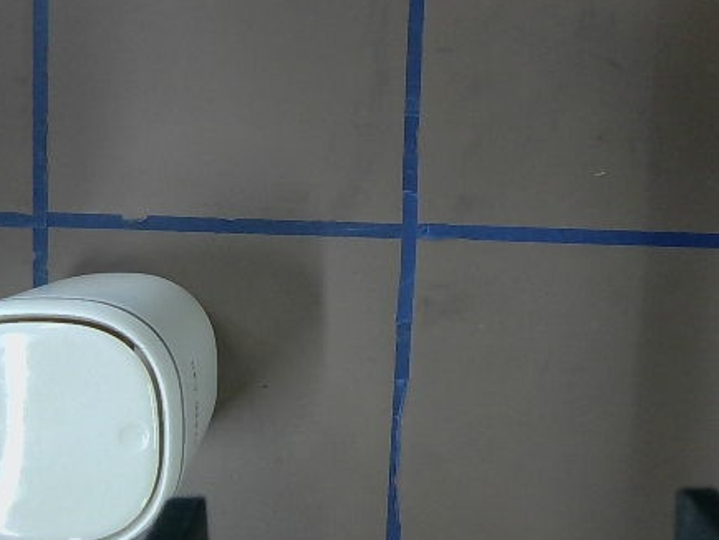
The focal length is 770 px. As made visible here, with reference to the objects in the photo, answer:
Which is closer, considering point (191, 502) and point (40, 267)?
point (191, 502)

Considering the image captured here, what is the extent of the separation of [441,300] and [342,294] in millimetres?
65

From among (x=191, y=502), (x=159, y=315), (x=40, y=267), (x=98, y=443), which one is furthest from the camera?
(x=40, y=267)

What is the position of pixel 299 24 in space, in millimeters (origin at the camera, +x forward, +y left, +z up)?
(478, 38, 156)

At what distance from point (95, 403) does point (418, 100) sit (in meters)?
0.261

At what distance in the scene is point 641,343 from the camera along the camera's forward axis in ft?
1.659

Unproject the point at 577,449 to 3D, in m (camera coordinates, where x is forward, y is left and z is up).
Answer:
(0.519, -0.147, -0.121)

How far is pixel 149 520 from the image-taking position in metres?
0.395

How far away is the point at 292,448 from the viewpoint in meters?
0.523

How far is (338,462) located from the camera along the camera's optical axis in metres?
0.524

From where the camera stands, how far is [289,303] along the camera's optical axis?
507mm

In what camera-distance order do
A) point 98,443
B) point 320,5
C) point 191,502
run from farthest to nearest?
point 320,5
point 98,443
point 191,502

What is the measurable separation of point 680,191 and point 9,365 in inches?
15.91

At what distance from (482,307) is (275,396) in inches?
5.90

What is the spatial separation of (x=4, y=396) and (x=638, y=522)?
40.7 centimetres

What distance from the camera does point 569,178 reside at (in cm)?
48.9

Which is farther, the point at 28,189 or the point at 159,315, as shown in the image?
the point at 28,189

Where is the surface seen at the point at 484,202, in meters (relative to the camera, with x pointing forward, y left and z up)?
(0.493, -0.081, 0.044)

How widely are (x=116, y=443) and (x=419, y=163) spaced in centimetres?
24.4

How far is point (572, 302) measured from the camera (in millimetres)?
502

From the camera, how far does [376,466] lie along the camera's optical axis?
52.3 centimetres

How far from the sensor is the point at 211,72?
1.589ft
